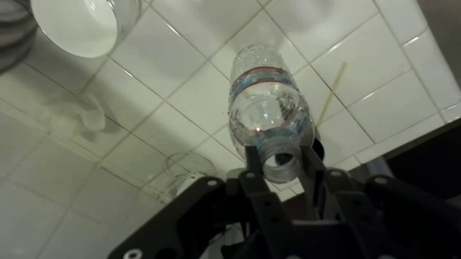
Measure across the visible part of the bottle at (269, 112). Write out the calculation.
Physical span: about 6.1 cm
Opposite edges: (230, 134), (302, 95)
Apparent span = sqrt((302 - 230)^2 + (134 - 95)^2) = 82 px
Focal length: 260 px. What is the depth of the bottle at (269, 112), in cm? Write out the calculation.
Distance = focal length * physical span / apparent span = 260 * 6.1 / 82 = 19.3 cm
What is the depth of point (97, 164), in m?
0.58
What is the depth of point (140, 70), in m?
0.43
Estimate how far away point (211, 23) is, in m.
0.38
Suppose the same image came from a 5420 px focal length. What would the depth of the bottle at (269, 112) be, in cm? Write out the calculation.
Distance = focal length * physical span / apparent span = 5420 * 6.1 / 82 = 403.2 cm
